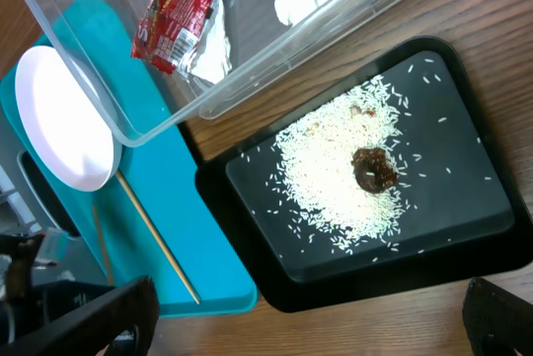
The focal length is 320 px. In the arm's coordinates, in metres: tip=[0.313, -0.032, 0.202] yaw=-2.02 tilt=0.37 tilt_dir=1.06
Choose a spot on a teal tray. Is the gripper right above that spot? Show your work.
Teal tray: pixel (157, 167)
Spot straight below the gripper: (399, 129)
Gap right in the image ≈ -0.293 m
Gap up in the image ≈ -0.083 m
Image right, in the arm's axes = (cos(yaw), sin(yaw)) = (cos(-2.02), sin(-2.02)) = (-0.434, -0.901)
Image up, in the arm's axes = (-sin(yaw), cos(yaw)) = (0.901, -0.434)
Move = gap right × image right + gap up × image up = -0.293 × (-0.434, -0.901) + (-0.083) × (0.901, -0.434) = (0.052, 0.300) m
Target = tip + move = (0.313, -0.032) + (0.052, 0.300) = (0.365, 0.268) m
Distance to move = √(0.052² + 0.300²) = 0.304 m
Lined up (within 0.02 m)? 0.304 ≥ 0.02, so no
